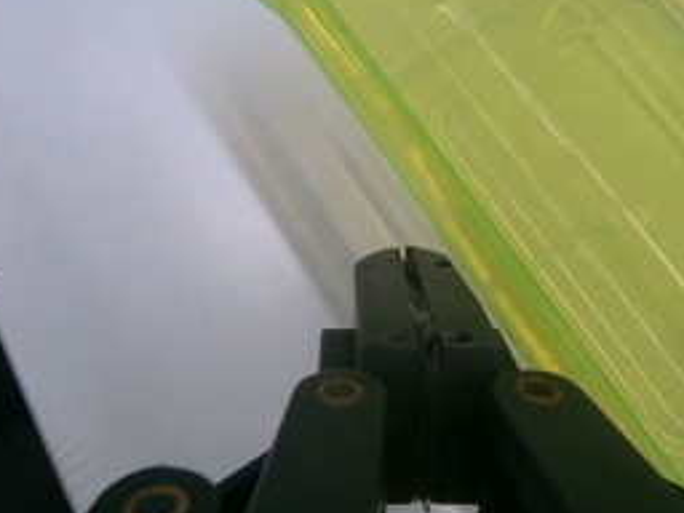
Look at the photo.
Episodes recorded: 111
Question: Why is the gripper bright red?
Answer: The gripper isn't red; it's black.

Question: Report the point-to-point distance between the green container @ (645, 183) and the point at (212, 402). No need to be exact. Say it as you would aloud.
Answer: eleven centimetres

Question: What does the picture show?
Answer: A black robotic gripper with its jaws together is seen over a pale surface, beside a shiny, see-through yellow-green plastic item.

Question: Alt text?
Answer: A black gripper points toward a translucent yellow-green plastic object on a white surface.

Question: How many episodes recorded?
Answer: 111 episodes

